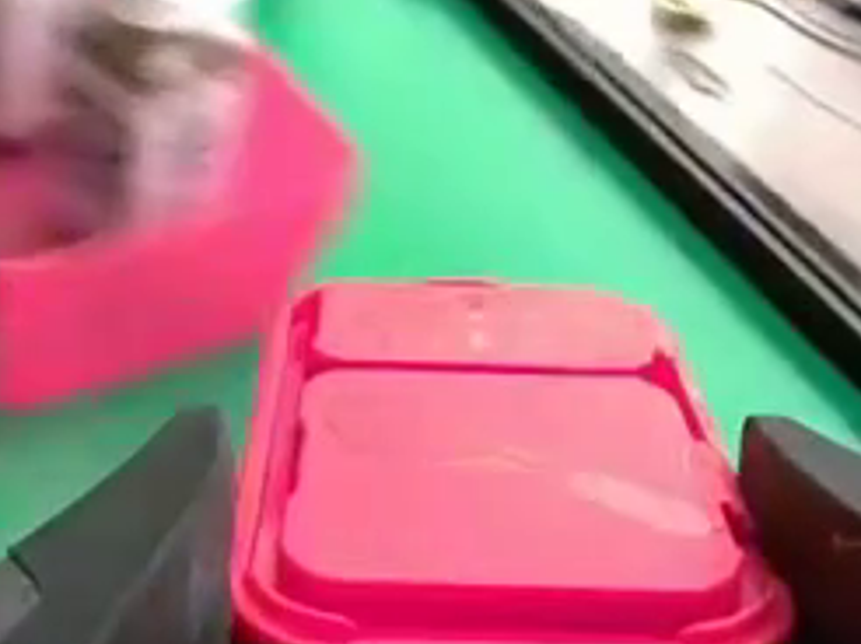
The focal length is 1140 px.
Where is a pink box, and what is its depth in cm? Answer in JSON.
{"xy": [505, 593], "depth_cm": 8.3}
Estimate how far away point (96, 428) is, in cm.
33.0
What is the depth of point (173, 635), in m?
0.080
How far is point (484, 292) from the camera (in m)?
0.120
